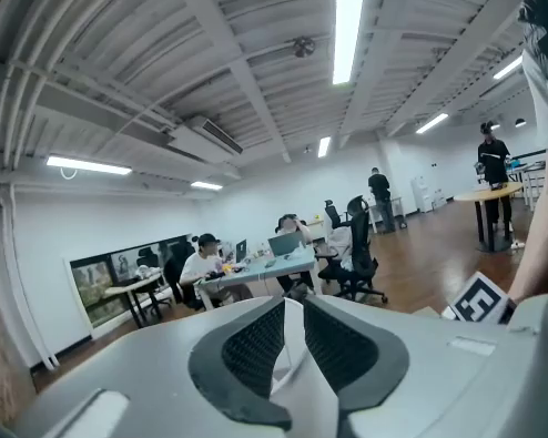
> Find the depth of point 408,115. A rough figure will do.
2.97 meters
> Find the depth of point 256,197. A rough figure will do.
4.59 meters
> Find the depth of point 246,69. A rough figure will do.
1.44 meters
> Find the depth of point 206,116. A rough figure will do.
2.32 meters
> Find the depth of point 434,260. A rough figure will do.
1.74 meters
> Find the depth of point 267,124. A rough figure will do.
2.76 meters
